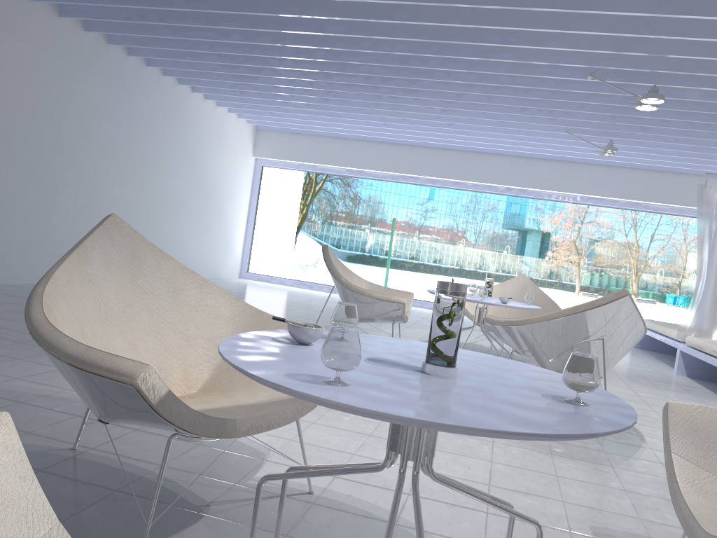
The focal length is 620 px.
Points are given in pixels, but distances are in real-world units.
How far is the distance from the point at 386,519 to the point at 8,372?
190cm

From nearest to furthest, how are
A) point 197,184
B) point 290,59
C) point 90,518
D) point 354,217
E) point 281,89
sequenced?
point 90,518
point 290,59
point 281,89
point 197,184
point 354,217

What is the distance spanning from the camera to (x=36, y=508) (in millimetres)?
786

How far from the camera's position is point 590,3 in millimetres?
3914

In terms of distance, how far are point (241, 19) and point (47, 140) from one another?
7.08ft

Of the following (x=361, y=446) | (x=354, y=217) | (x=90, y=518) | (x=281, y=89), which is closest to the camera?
(x=90, y=518)

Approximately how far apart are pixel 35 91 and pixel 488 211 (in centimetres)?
753

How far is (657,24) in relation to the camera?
13.6 ft

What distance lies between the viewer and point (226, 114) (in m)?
9.02

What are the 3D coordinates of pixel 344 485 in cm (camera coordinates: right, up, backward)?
(-5, -70, -200)

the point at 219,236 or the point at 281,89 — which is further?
the point at 219,236

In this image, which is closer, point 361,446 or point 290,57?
point 361,446

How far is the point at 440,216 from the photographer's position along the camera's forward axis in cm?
1117

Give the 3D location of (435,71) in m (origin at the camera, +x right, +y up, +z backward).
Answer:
(0.73, 1.88, -5.89)

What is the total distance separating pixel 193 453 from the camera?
2.08 meters

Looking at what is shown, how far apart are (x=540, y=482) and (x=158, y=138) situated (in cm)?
644

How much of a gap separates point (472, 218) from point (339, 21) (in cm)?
649

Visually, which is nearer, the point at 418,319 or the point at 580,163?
the point at 418,319

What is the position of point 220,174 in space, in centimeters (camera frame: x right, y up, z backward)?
(-203, 139, -910)

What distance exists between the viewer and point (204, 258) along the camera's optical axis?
9013 millimetres

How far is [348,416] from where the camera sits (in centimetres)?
282

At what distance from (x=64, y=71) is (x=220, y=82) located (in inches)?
82.4

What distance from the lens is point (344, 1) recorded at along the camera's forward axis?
4.65 m
